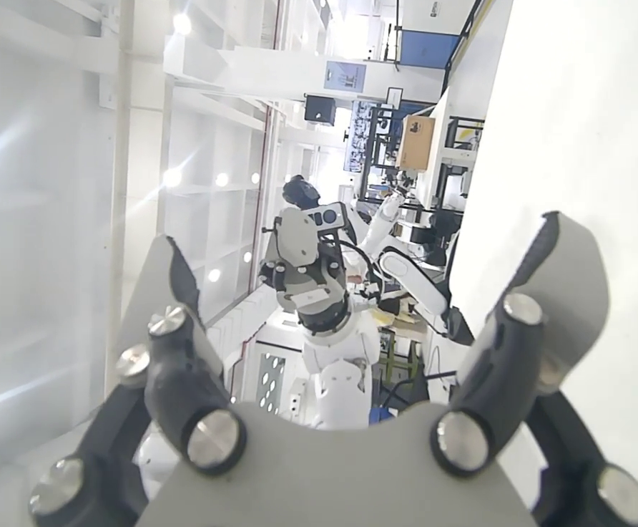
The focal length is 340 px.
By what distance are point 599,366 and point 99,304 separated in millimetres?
5815

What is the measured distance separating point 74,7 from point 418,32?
4.033 m

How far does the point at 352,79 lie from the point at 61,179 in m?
4.129

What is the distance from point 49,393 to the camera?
4.623m

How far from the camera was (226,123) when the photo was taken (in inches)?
221.88

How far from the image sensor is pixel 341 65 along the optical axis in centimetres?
477.1

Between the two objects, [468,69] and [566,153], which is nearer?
[566,153]

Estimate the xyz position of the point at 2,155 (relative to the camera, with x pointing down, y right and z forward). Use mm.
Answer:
(-1099, -3110, 3386)

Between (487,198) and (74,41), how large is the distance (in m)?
5.061

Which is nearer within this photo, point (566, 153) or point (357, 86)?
point (566, 153)

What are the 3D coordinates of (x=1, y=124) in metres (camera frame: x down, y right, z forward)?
(-1.383, -3.078, 3.300)

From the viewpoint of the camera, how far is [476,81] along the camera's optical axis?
2.746 meters

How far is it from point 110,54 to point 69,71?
24.81 inches

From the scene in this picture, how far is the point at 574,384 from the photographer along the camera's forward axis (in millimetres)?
238

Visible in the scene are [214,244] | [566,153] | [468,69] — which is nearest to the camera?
[566,153]

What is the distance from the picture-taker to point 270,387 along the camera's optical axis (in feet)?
20.505

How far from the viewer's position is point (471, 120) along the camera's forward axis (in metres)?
2.000

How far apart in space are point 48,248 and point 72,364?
5.532ft

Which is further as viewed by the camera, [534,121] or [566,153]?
[534,121]

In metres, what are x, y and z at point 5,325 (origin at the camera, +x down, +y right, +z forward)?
(0.622, -3.291, 3.862)

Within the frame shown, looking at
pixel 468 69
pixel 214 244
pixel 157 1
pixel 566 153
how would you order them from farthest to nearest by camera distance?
pixel 214 244, pixel 157 1, pixel 468 69, pixel 566 153

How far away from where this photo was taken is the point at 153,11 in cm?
407.5

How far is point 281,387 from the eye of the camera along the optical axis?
243.69 inches
